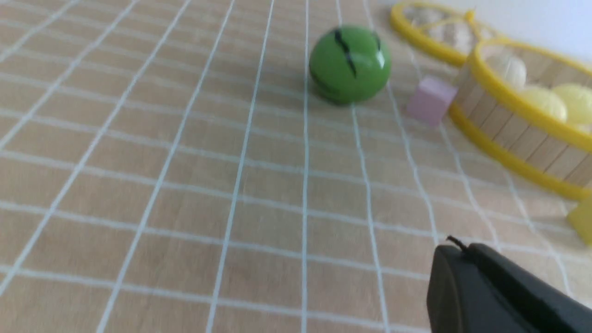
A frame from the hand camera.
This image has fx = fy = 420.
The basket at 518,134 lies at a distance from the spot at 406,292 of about 0.213 m.
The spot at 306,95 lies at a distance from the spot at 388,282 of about 0.196 m.
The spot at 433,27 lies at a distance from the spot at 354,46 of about 0.292 m.
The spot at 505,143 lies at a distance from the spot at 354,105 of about 0.143 m.
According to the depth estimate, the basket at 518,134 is 0.379 m from the camera.
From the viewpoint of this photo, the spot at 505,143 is 0.387 m away.
